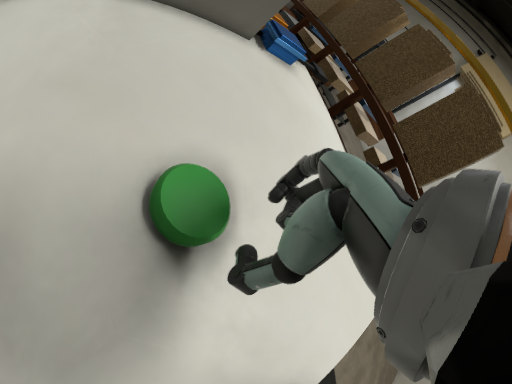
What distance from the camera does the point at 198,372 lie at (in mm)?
110

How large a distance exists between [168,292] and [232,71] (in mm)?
290

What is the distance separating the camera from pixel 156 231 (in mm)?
136

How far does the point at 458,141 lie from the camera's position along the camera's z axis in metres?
0.646

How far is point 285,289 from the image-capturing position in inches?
7.63

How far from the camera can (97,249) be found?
0.104 meters

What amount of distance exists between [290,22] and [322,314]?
2601 millimetres

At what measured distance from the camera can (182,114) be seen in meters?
0.187

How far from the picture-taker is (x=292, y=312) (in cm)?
18.8

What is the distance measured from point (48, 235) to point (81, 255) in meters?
0.027

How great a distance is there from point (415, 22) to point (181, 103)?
210.03 inches

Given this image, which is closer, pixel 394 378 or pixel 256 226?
pixel 256 226

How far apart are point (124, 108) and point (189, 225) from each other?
0.119 m

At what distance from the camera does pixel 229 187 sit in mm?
195

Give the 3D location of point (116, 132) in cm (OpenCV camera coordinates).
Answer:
(-11.2, -4.8, 13.7)

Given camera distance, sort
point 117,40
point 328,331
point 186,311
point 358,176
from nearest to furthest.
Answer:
point 358,176 → point 186,311 → point 117,40 → point 328,331

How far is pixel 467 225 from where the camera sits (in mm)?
24

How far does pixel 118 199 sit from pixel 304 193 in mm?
132

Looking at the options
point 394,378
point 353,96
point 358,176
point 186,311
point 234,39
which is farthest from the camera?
point 394,378

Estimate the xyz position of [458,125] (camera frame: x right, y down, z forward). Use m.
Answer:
(0.992, -0.326, 0.636)

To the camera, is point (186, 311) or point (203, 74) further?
point (203, 74)

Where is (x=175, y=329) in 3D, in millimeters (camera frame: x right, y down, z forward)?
(-56, 97, 116)

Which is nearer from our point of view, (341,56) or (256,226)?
(256,226)
